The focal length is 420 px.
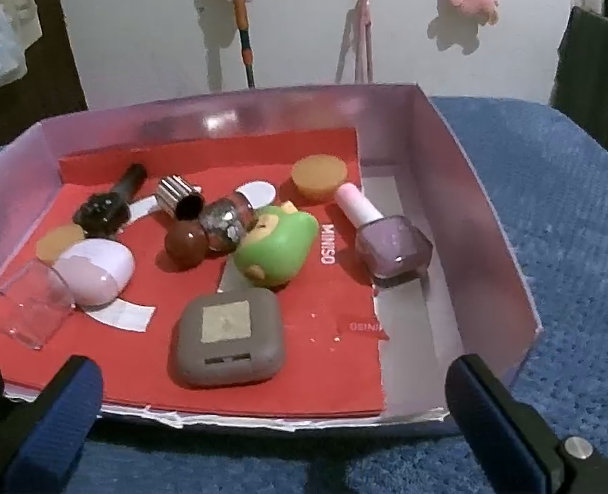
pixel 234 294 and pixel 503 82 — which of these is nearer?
pixel 234 294

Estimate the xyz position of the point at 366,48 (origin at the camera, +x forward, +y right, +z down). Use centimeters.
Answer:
(124.9, 21.4, -64.4)

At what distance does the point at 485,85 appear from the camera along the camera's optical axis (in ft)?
4.390

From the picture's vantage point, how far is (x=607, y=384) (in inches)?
6.25

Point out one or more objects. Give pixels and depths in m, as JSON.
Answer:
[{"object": "tray", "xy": [498, 235], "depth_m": 0.149}, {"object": "purple nail polish bottle", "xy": [392, 238], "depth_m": 0.222}, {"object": "grey case", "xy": [227, 338], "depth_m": 0.177}]

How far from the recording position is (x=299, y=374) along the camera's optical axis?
182 millimetres

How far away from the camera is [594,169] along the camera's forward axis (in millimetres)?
308

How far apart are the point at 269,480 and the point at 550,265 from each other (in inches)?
7.83

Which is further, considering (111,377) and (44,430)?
(111,377)

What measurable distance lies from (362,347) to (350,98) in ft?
0.591

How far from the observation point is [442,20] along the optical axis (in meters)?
1.202

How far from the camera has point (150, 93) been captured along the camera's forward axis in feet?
4.637

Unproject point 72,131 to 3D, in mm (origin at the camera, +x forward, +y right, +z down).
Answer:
(303, -192, -97)

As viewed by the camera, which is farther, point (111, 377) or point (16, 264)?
point (16, 264)

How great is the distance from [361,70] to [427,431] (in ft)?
4.439

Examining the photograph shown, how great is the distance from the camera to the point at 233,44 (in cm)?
129.1

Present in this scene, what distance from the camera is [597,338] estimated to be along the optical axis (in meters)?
0.180

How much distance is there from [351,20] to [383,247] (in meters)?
1.253
